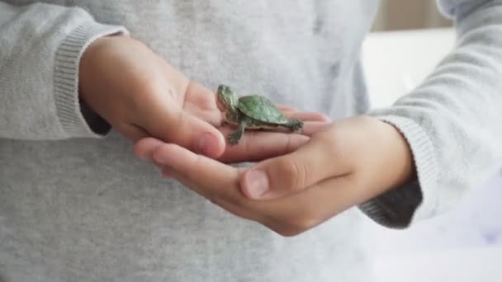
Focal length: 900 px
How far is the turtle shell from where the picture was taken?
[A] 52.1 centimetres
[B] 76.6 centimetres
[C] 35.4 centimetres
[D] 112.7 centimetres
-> [A]
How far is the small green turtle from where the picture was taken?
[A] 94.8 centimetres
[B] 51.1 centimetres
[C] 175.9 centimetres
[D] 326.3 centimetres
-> [B]
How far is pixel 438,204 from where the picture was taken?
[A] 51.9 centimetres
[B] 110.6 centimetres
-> [A]
